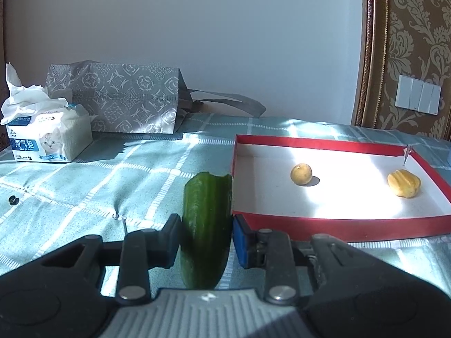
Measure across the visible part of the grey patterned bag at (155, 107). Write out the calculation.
Physical size ≈ 12.0 cm
Edge pixels: (154, 133), (157, 63)
Apparent size = √((157 − 154)² + (133 − 63)²) = 70 px
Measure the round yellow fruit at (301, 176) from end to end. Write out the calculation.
Physical size ≈ 2.7 cm
Edge pixels: (297, 164), (305, 184)
Apparent size = √((305 − 297)² + (184 − 164)²) = 22 px
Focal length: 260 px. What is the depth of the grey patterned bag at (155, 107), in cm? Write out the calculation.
Depth = focal length × physical size / apparent size = 260 × 12.0 / 70 = 44.6 cm
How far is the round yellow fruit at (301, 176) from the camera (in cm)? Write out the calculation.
Depth = focal length × physical size / apparent size = 260 × 2.7 / 22 = 31.9 cm
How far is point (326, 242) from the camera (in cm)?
8.4
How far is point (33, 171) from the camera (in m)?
0.33
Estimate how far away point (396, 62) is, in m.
0.51
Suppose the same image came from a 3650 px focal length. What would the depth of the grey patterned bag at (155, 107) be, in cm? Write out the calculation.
Depth = focal length × physical size / apparent size = 3650 × 12.0 / 70 = 625.7 cm
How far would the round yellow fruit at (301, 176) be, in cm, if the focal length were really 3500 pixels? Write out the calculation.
Depth = focal length × physical size / apparent size = 3500 × 2.7 / 22 = 429.5 cm
